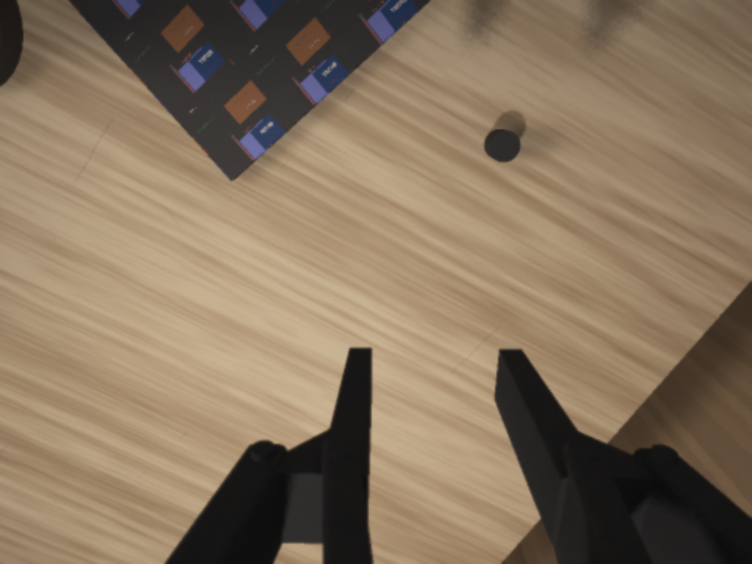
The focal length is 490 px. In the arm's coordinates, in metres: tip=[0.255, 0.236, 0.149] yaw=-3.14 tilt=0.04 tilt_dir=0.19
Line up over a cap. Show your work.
Cap: pixel (501, 146)
Spot straight below the gripper: (415, 224)
Error right in the image: about 0.047 m
Error up in the image: about 0.052 m
Image right, in the arm's axes = (cos(yaw), sin(yaw)) = (cos(-3.14), sin(-3.14)) = (-1.000, -0.002)
Image up, in the arm's axes = (-sin(yaw), cos(yaw)) = (0.002, -1.000)
Move = error right * image right + error up * image up = 0.047 * (-1.000, -0.002) + 0.052 * (0.002, -1.000) = (-0.047, -0.052) m
Target = tip + move = (0.255, 0.236) + (-0.047, -0.052) = (0.208, 0.184) m
Distance to move = sqrt((-0.047)^2 + (-0.052)^2) = 0.070 m
Lined up to begin with (within 0.02 m)? 0.070 >= 0.02, so no
